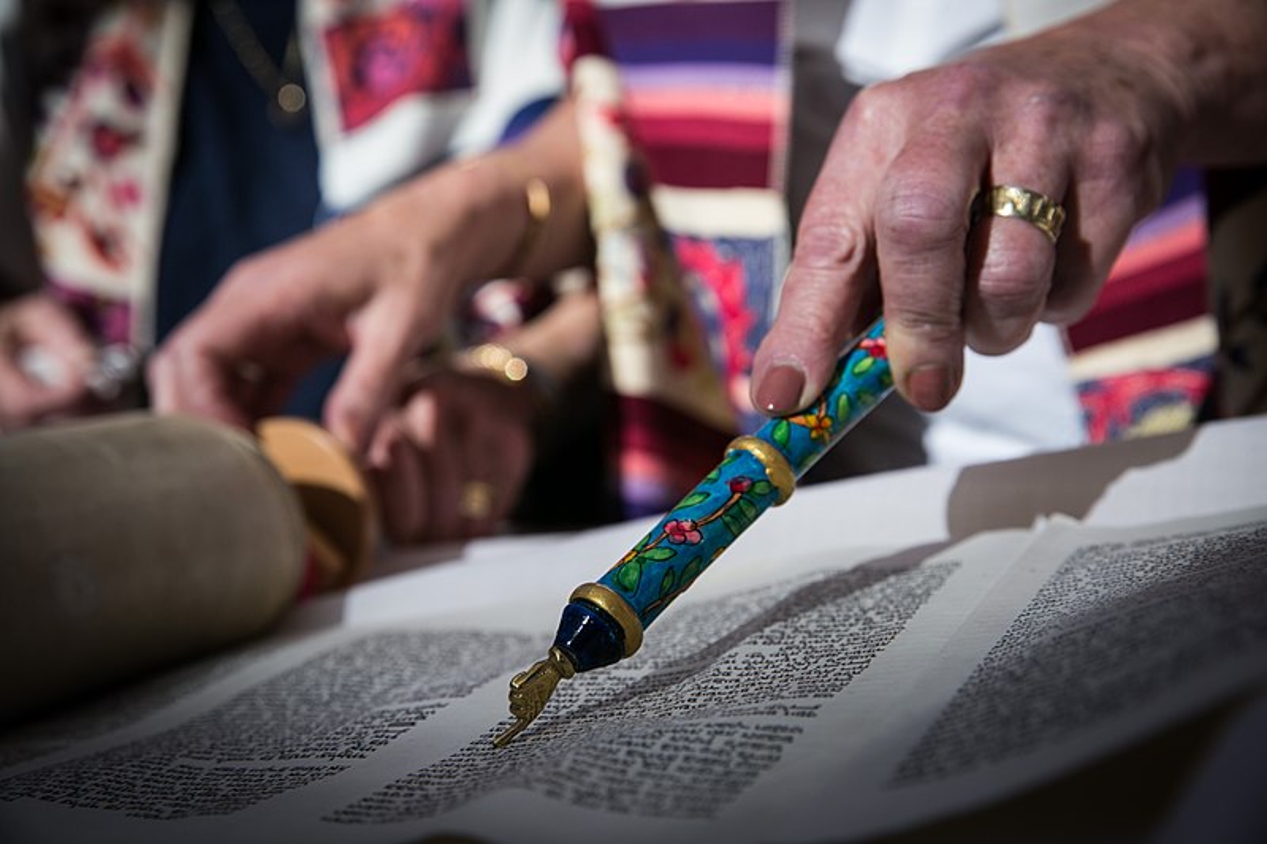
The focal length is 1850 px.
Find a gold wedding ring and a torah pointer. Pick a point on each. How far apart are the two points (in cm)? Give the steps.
Gold wedding ring: at (1027, 208), depth ≈ 50.0 cm
Torah pointer: at (702, 529), depth ≈ 48.0 cm
Gap across the image ≈ 12.3 cm
Depth gap = 50.0 − 48.0 = 2.0 cm
Straight-line distance = √(gap across the image² + depth gap²) = √(12.3² + 2.0²) = 12.5 cm
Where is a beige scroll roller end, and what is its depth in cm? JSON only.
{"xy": [325, 499], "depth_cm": 70.8}
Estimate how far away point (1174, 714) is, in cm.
37.5
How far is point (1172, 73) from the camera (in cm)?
54.4
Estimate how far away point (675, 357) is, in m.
0.829
